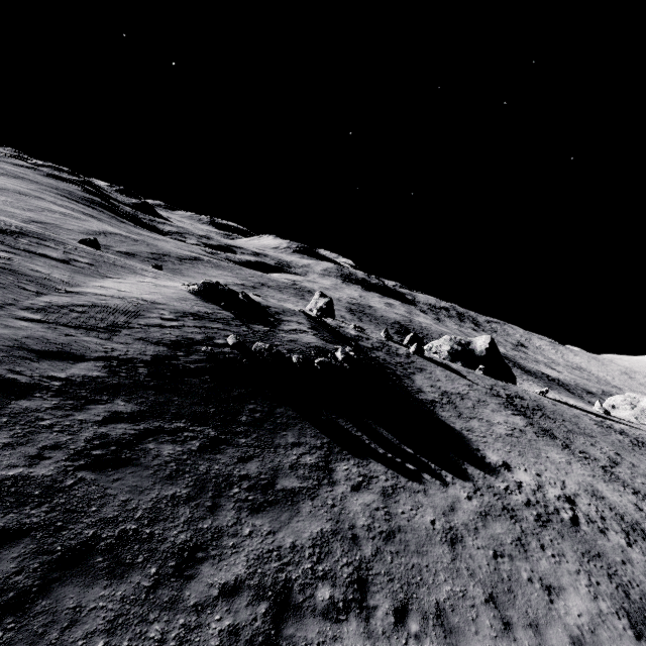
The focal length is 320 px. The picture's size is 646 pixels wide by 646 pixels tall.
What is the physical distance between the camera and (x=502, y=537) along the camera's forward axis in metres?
11.9

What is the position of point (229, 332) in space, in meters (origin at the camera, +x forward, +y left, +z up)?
(18.73, 5.42, -0.56)

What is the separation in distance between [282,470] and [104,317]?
1122 cm

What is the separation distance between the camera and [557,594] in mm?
10078

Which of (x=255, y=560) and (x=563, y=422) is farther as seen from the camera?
(x=563, y=422)

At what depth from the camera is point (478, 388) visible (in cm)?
3372

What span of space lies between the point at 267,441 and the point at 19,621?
7.70 m

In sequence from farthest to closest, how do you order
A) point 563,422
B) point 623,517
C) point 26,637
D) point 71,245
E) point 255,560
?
1. point 563,422
2. point 71,245
3. point 623,517
4. point 255,560
5. point 26,637

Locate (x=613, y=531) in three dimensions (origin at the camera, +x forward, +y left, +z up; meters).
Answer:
(15.06, -13.53, -9.72)

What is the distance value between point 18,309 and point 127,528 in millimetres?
11351

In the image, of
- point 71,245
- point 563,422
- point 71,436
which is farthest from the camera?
point 563,422

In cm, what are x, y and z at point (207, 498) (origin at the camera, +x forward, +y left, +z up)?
(850, 304, -461)

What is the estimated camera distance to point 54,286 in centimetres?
1617

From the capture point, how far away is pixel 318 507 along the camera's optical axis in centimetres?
992

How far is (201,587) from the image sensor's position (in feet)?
21.1

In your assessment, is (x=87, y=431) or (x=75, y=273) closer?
(x=87, y=431)

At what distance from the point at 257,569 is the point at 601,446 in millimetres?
34770

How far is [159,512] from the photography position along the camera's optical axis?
748cm

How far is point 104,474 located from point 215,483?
9.02ft

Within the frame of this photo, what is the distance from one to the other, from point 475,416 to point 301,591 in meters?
21.3

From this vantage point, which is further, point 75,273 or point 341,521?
point 75,273

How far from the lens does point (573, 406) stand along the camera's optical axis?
1975 inches

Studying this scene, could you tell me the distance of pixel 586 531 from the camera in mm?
14273
